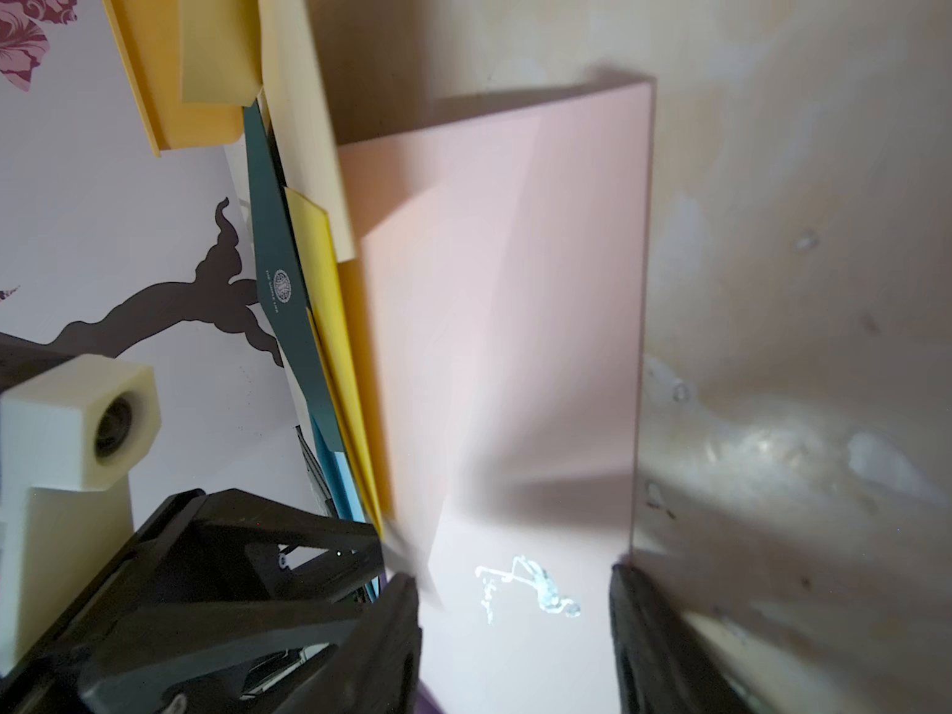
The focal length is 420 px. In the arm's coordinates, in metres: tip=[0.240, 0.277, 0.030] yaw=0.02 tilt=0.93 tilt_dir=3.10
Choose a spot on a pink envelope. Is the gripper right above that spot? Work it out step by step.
Pink envelope: pixel (503, 322)
Spot straight below the gripper: (582, 549)
Gap right in the image ≈ -0.024 m
Gap up in the image ≈ 0.052 m
Image right, in the arm's axes = (cos(yaw), sin(yaw)) = (cos(0.02), sin(0.02)) = (1.000, 0.020)
Image up, in the arm's axes = (-sin(yaw), cos(yaw)) = (-0.020, 1.000)
Move = gap right × image right + gap up × image up = -0.024 × (1.000, 0.020) + 0.052 × (-0.020, 1.000) = (-0.025, 0.052) m
New position = tip + move = (0.240, 0.277) + (-0.025, 0.052) = (0.215, 0.329) m
Length of the move = √((-0.025)² + 0.052²) = 0.058 m
Lined up (within 0.02 m)? 0.058 ≥ 0.02, so no
